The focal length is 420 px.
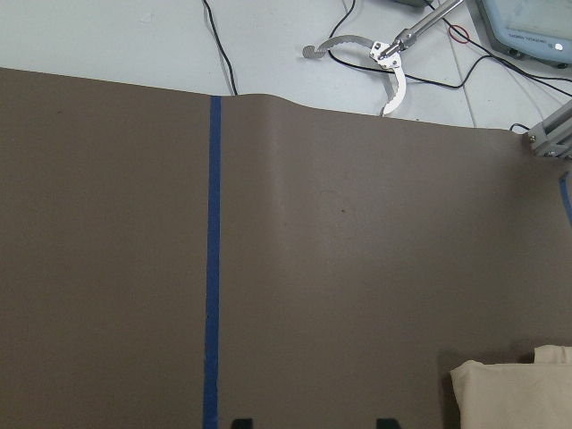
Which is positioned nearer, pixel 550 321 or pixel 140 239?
pixel 140 239

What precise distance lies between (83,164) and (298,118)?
0.665ft

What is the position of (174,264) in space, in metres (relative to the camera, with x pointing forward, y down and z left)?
(0.329, 0.038, 0.088)

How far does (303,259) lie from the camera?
14.12 inches

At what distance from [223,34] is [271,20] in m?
0.084

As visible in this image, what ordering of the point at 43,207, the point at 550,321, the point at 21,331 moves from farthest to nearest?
1. the point at 550,321
2. the point at 43,207
3. the point at 21,331

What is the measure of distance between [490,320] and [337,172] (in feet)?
0.644

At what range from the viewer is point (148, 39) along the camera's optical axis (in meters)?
0.545

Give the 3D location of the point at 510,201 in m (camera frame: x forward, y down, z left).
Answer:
(0.449, -0.017, -0.242)

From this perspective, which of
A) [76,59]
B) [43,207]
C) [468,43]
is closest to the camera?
[43,207]

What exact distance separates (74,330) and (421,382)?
0.886ft

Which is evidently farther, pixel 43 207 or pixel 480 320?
pixel 480 320

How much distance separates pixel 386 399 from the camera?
1.074ft

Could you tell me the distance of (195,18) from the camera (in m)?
0.582

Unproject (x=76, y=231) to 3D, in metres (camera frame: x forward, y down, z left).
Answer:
(0.320, 0.011, 0.162)

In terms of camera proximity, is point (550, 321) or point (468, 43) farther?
point (468, 43)

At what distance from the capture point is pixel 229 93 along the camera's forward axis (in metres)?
0.544

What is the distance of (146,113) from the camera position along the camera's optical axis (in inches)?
14.85

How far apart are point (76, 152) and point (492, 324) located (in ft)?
1.296

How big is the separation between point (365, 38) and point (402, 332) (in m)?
0.458

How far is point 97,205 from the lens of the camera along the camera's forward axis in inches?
13.08

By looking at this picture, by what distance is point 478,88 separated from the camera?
2.233 ft

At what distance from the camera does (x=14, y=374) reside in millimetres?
272
